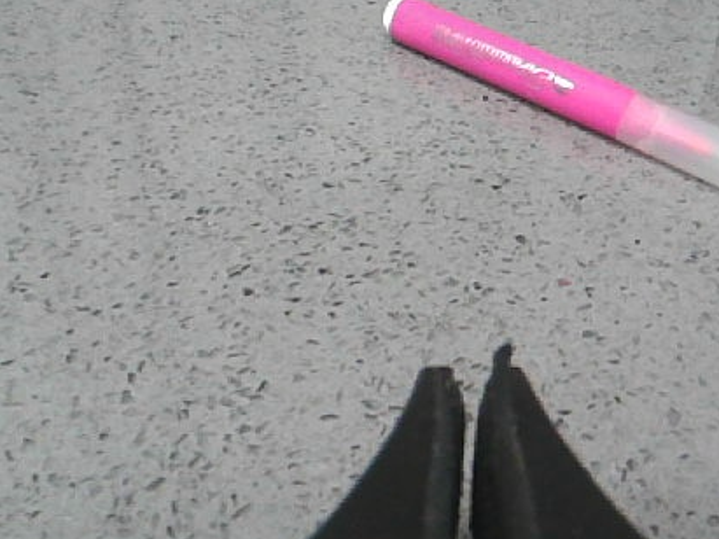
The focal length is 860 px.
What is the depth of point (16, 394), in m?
0.168
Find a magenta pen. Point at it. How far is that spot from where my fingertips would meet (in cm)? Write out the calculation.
Where the fingertips would meet: pixel (472, 429), depth ≈ 11.6 cm
Magenta pen: pixel (572, 91), depth ≈ 25.8 cm
Ahead = object depth − fingertip depth = 25.8 − 11.6 = 14.2 cm
Right of the fingertips ≈ 3.0 cm
Down from the fingertips ≈ -6.1 cm
Straight-line distance = √(ahead² + right² + down²) = √(14.2² + 3.0² + (-6.1)²) = 15.7 cm
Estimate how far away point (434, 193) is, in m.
0.230
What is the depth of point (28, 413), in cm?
16.4
